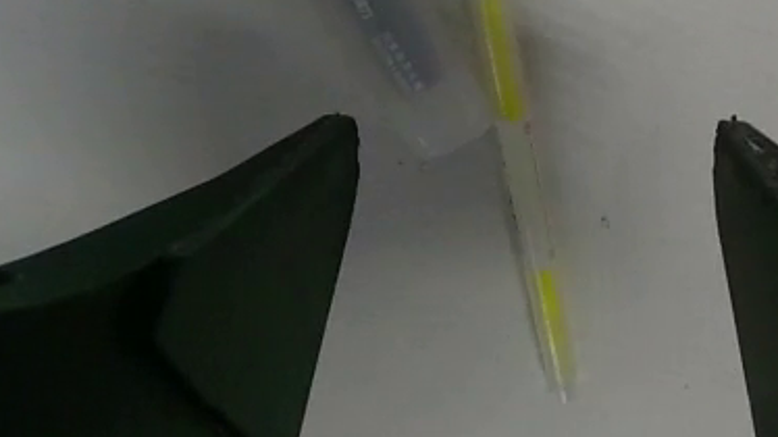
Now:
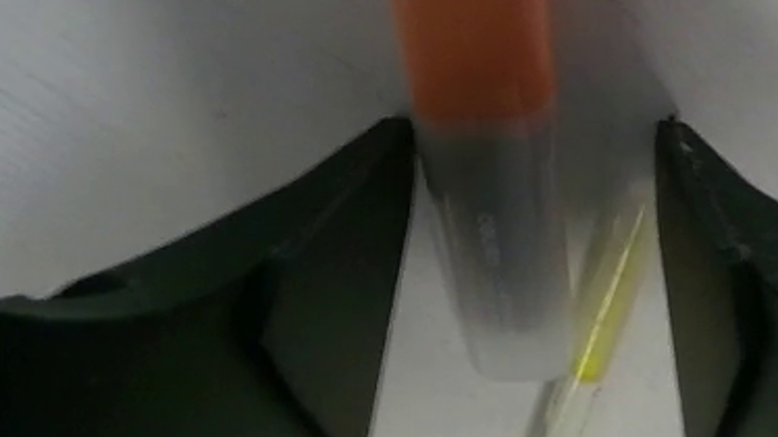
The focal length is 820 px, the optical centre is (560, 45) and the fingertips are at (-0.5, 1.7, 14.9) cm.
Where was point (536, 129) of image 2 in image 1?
out of view
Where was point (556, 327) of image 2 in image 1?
[459, 74]
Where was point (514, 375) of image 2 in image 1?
[444, 137]
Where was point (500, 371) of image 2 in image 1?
[427, 134]
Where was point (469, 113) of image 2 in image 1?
out of view
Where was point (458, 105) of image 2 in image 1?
out of view
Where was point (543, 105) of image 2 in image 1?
out of view
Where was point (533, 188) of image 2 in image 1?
out of view
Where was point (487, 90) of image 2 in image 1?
out of view
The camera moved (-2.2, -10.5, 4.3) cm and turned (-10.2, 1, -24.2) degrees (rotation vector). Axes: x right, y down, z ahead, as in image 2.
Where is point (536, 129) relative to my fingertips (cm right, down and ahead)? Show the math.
Same point in image 1: out of view, so can't triangulate
Depth ≈ 13.8 cm
Right of the camera = (x − centre x) × depth ÷ focal length = (536 − 560) × 13.8 ÷ 820 = -0.4 cm
Down from the camera = (y − centre y) × depth ÷ focal length = (129 − 45) × 13.8 ÷ 820 = 1.4 cm
Offset = (right, down, depth) − fingertips = (-0.4, 1.4, 13.8) − (-0.5, 1.7, 14.9) = (0.1, -0.3, -1.1) cm
If I closed now, would that point be between the fingertips? maybe
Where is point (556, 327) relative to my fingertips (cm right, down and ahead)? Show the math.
Same point in image 1: (459, 74)
Lens distortion: small
With the camera's turn undone = (459, 74) rotated by (10.2, -1, 24.2) degrees = (471, -117)
Disparity in y = -117 − 327 = -444 px
Pixels from centre = -117 − 45 = -162 px
Depth = (focal length × move down − pixels from centre × move ahead) ÷ disparity = (820 × (-10.5) − (-162) × 4.3) ÷ (-444) = (-8610 − (-696.6)) ÷ (-444) = -7913.4 ÷ (-444) = 17.8 cm
Right of the camera = (x − centre x) × depth ÷ focal length = (556 − 560) × 17.8 ÷ 820 = -0.1 cm
Down from the camera = (y − centre y) × depth ÷ focal length = (327 − 45) × 17.8 ÷ 820 = 6.1 cm
Offset = (right, down, depth) − fingertips = (-0.1, 6.1, 17.8) − (-0.5, 1.7, 14.9) = (0.4, 4.4, 2.9) cm
If I closed now, would that point be between the fingertips? no
